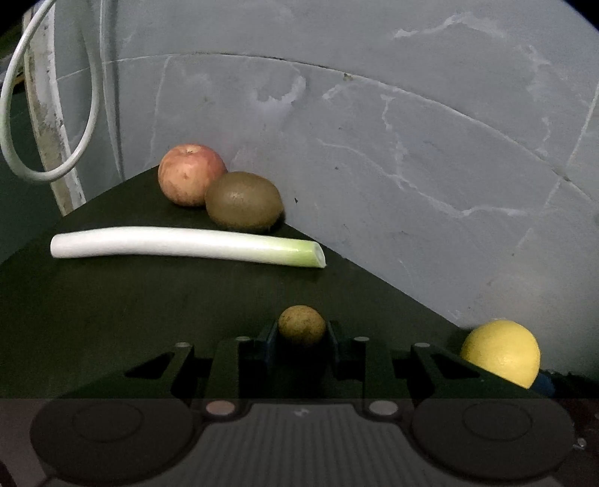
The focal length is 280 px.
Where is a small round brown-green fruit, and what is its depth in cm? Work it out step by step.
Location: (301, 325)
Edges: (285, 309), (318, 343)
Apparent size = √((318 - 285)² + (343 - 309)²) = 47 px
True size ≈ 2.7 cm
Distance = focal length · true size / apparent size = 280 · 2.7 / 47 = 16.1 cm
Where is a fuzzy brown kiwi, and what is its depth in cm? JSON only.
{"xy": [243, 200], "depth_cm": 20.9}
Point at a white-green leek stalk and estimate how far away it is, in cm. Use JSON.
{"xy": [187, 247], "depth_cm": 19.7}
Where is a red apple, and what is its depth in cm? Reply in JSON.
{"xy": [191, 174], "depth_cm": 22.3}
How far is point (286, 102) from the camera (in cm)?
18.8
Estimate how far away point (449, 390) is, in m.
0.065
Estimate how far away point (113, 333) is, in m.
0.155
